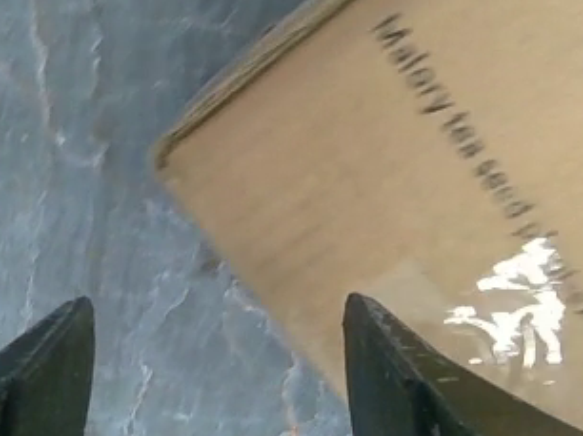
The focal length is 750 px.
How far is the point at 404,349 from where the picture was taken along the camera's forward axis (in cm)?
11.4

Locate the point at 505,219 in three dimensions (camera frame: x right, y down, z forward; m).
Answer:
(0.049, 0.000, 0.177)

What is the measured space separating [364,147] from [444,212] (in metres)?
0.024

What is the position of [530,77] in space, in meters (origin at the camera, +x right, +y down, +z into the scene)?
(0.052, -0.031, 0.168)

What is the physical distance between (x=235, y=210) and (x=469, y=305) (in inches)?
2.39

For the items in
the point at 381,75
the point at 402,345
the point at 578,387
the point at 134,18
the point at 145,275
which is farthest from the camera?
the point at 145,275

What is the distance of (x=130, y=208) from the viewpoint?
288 millimetres

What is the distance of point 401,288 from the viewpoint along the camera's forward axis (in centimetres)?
18.3

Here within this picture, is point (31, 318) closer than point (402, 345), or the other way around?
point (402, 345)

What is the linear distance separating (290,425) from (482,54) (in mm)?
195

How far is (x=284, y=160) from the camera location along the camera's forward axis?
0.175m

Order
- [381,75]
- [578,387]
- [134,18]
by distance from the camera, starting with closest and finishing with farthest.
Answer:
[381,75] → [578,387] → [134,18]

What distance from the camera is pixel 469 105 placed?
17.0 centimetres

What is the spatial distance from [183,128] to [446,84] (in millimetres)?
61

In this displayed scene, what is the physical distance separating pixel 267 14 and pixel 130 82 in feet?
0.186

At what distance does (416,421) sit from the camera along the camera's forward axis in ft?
0.304

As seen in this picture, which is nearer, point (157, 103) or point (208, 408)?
point (157, 103)

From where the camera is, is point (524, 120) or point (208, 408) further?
point (208, 408)

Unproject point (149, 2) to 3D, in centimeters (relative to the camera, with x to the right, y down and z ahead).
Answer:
(-5.1, -7.8, 26.6)

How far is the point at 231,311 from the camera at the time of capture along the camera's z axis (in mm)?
299

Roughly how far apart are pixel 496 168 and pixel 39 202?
18.6 centimetres

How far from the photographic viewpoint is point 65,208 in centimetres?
28.9

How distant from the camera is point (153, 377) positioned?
0.309 m
